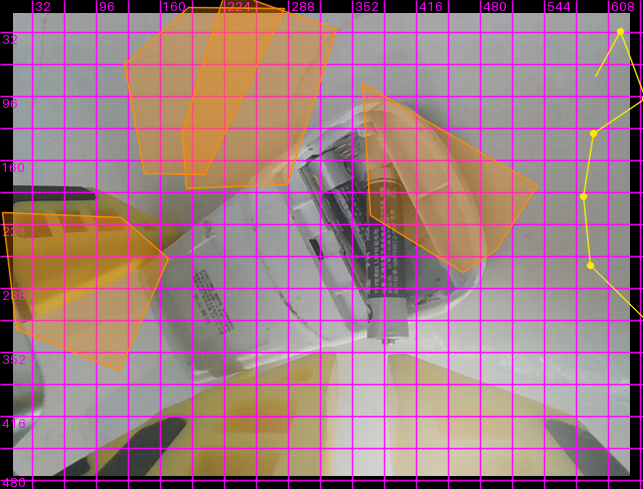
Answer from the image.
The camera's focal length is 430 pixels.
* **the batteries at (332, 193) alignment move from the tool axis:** Left by 0.008m, up by 0.028m.
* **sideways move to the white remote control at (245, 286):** Left by 0.038m.
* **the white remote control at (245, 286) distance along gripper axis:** 0.045m.
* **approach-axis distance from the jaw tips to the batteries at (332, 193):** 0.035m.
